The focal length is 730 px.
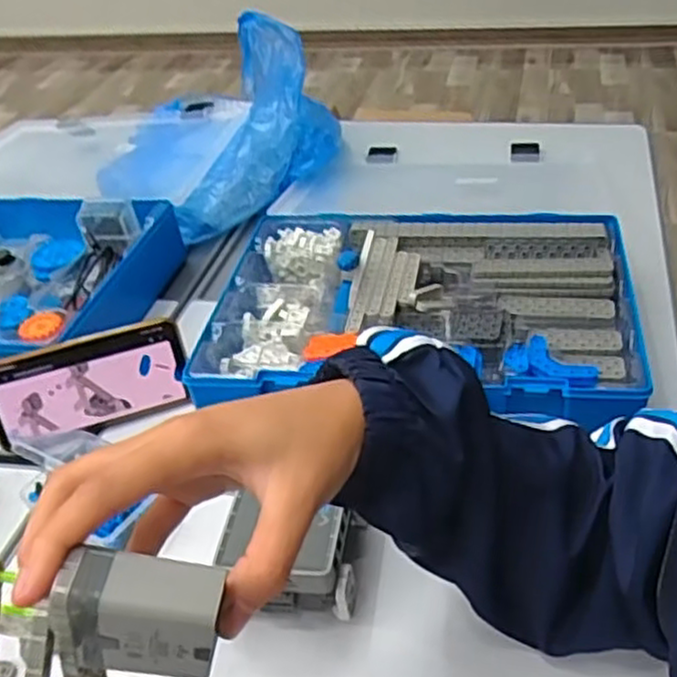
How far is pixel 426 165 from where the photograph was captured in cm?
97.6

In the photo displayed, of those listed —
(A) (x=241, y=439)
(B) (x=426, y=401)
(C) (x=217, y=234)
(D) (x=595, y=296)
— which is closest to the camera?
(A) (x=241, y=439)

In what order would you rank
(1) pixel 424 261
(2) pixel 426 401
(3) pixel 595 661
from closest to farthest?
(2) pixel 426 401, (3) pixel 595 661, (1) pixel 424 261

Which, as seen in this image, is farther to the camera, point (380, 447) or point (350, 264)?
point (350, 264)

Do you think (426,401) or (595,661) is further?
(595,661)

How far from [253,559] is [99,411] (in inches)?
15.70

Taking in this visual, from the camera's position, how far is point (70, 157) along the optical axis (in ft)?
3.807

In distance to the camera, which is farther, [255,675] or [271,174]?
[271,174]

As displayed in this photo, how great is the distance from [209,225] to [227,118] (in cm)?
21.6

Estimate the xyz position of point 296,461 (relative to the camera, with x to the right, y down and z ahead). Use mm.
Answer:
(-17, 51, 304)

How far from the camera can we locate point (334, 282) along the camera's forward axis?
2.408 feet

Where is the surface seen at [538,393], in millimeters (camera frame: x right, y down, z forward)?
(150, 41, 528)

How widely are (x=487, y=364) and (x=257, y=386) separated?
0.602 ft

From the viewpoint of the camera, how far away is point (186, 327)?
0.798m

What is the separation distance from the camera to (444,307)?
0.635 m

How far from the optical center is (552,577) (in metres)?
0.382

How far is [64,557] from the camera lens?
26.2 cm

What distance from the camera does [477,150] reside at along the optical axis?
3.189 feet

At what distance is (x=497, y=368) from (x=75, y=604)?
398 millimetres

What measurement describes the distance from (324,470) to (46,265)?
1.775 ft

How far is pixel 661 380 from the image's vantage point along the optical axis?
99.2cm

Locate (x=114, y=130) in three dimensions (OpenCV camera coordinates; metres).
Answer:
(-0.320, -0.301, 1.125)

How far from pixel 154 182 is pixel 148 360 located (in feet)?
1.215
